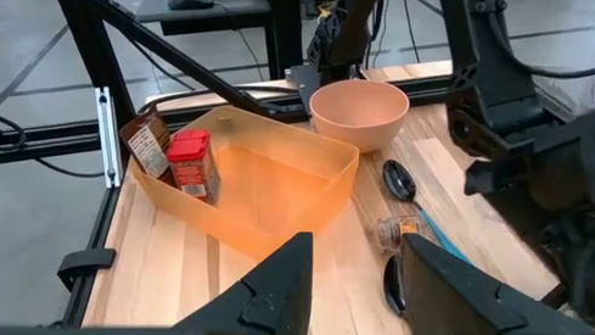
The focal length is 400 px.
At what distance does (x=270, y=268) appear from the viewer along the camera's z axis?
81 millimetres

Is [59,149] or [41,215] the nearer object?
[59,149]

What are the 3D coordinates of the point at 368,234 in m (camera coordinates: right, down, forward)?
(0.088, 0.083, 0.486)

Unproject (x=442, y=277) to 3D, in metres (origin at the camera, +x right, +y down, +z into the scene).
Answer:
(0.028, 0.021, 0.075)

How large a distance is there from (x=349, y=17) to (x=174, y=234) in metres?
0.383

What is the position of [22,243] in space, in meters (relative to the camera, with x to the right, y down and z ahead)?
(-1.216, 0.336, 1.802)

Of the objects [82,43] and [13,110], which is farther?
[13,110]

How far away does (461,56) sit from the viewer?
34.8 centimetres

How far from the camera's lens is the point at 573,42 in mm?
3152

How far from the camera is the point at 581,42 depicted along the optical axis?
314.3 centimetres

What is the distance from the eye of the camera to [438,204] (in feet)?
1.704

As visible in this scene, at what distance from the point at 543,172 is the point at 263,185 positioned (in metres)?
0.372

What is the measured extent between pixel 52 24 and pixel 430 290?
493.5 cm

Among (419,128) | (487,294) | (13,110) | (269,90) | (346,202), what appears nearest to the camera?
(487,294)

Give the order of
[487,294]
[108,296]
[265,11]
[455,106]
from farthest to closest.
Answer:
[265,11] > [108,296] > [455,106] > [487,294]

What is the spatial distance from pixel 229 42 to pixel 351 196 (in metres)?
3.057

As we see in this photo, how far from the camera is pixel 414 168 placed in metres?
0.584

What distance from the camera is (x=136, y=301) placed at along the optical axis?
43.4 centimetres

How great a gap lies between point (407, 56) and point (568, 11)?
1.943 meters

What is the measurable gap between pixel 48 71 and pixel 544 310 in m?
3.850

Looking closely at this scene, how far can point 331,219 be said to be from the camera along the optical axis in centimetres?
51.0

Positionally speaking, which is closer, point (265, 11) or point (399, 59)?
point (265, 11)

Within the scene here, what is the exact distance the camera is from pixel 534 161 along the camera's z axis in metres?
0.294
